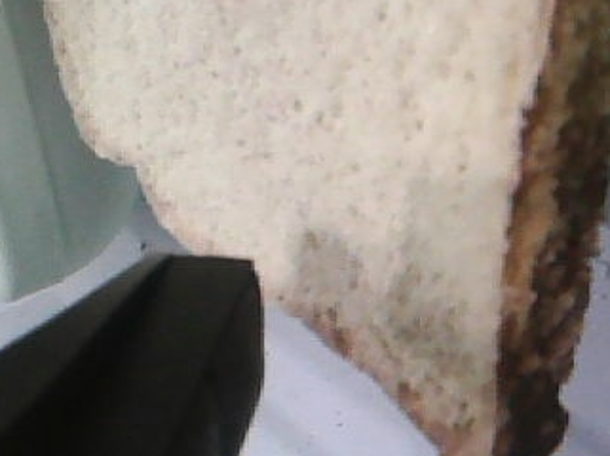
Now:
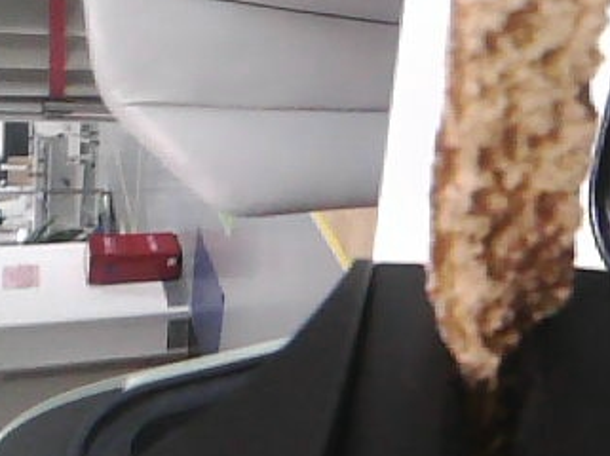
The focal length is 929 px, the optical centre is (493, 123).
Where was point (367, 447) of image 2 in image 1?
on the gripper
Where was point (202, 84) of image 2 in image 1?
out of view
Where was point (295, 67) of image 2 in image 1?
out of view
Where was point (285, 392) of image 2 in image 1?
on the gripper
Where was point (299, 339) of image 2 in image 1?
on the gripper
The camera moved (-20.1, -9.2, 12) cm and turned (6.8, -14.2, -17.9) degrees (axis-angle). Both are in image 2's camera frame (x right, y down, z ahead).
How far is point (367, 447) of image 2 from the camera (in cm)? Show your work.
In image 1: it moves with the camera, so can't triangulate
Depth by eye ~ 8.2 cm
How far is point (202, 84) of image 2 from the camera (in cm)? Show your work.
In image 1: out of view, so can't triangulate
Depth by eye ~ 115.2 cm
